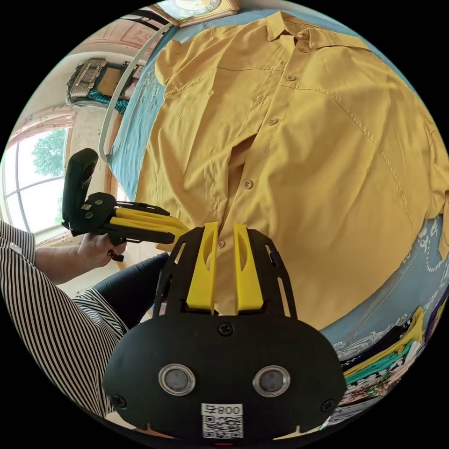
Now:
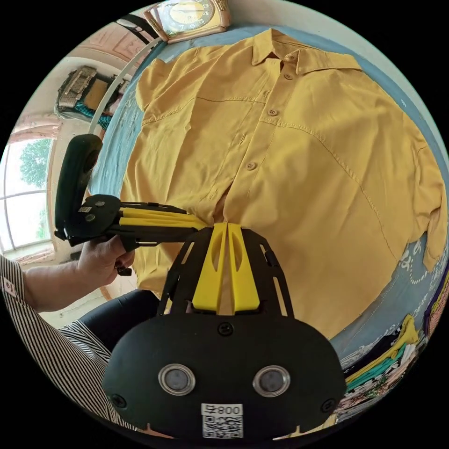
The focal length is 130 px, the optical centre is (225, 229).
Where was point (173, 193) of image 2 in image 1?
[196, 153]
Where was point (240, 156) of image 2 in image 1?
[262, 114]
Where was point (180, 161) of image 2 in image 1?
[203, 122]
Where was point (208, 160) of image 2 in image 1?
[231, 120]
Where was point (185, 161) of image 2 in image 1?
[209, 122]
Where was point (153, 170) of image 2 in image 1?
[176, 134]
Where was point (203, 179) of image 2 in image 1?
[226, 136]
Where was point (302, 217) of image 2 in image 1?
[324, 170]
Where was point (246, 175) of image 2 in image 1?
[268, 129]
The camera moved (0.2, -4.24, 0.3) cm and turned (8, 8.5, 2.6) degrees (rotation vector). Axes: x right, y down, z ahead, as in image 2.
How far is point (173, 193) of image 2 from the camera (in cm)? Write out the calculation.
In image 1: (196, 153)
Lens distortion: too large to triangulate
Estimated depth: about 21.1 cm
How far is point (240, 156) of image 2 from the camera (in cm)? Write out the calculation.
In image 1: (262, 114)
Lens distortion: too large to triangulate
Estimated depth: about 15.9 cm
